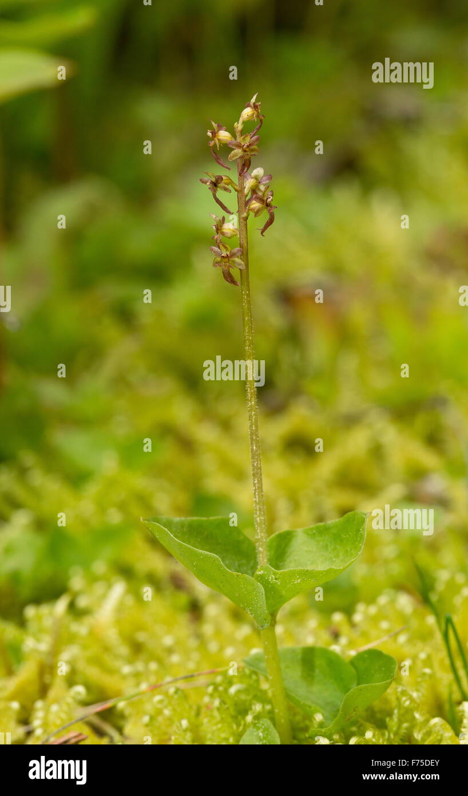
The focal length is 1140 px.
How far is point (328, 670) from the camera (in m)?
0.167
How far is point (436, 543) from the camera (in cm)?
23.9
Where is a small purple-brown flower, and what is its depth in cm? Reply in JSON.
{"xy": [218, 140], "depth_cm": 15.3}
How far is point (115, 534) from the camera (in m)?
0.234
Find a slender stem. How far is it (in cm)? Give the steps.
Pixel: (256, 473)
Endpoints: (237, 163), (285, 741)
Size in the image = √((285 − 237)² + (741 − 163)²) = 580 px
Real size ≈ 8.1 cm
Depth = focal length × real size / size in the image = 1140 × 8.1 / 580 = 15.9 cm
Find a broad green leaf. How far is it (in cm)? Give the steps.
Pixel: (331, 681)
Endpoints: (245, 662), (387, 686)
Size in the image = √((387 − 245)² + (686 − 662)²) = 144 px
Real size ≈ 2.1 cm
Depth = focal length × real size / size in the image = 1140 × 2.1 / 144 = 16.6 cm
